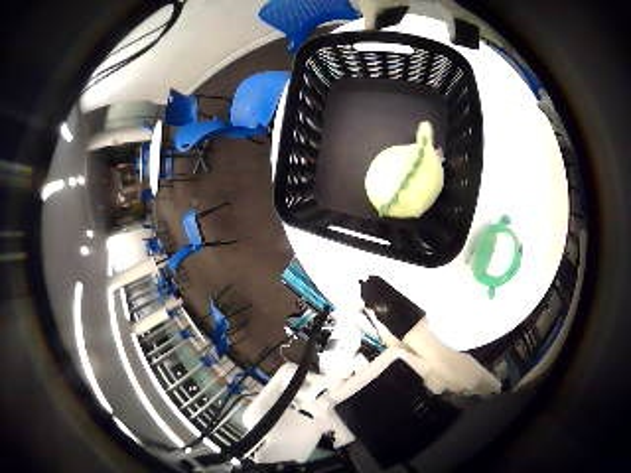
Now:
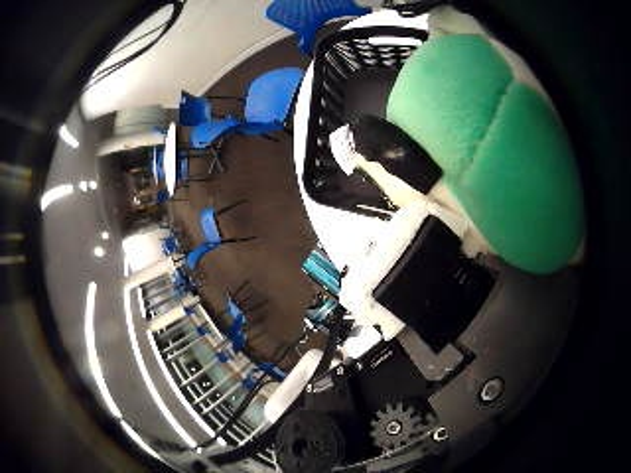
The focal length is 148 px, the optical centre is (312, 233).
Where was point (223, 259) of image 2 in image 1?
[206, 262]
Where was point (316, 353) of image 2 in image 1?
[291, 366]
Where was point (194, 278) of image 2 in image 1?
[176, 281]
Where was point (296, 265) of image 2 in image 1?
[279, 270]
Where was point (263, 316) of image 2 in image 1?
[246, 320]
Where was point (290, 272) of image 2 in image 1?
[273, 278]
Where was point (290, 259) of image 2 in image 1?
[273, 264]
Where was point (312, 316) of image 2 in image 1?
[292, 324]
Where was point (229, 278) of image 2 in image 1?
[212, 282]
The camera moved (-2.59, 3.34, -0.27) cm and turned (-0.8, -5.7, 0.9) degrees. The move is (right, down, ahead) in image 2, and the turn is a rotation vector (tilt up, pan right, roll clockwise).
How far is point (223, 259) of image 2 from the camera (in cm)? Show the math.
Match in image 1: (206, 262)
Lens distortion: too large to triangulate
Depth by eye ≈ 270.0 cm
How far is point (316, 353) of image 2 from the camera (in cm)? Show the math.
Match in image 1: (291, 366)
Lens distortion: too large to triangulate
Depth by eye ≈ 25.9 cm
